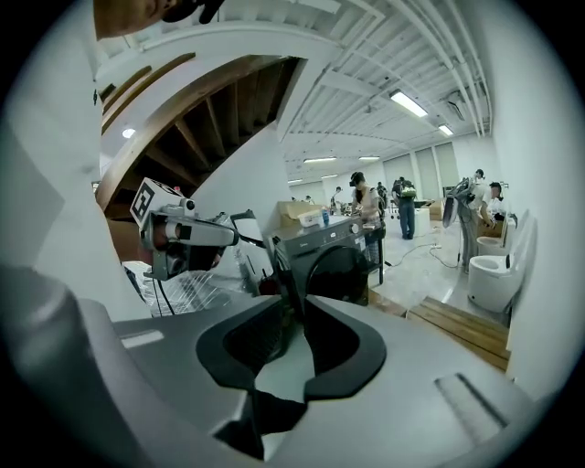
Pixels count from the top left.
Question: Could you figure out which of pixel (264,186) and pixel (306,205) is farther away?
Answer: Pixel (264,186)

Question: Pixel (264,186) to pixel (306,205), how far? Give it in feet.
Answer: 2.6 ft

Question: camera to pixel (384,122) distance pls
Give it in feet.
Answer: 8.0 ft

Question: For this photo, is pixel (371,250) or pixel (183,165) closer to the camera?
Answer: Pixel (183,165)

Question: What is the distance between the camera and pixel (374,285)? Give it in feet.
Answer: 5.7 ft

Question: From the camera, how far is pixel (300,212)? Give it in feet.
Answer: 5.5 ft

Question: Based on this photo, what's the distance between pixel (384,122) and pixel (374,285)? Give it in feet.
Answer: 11.8 ft

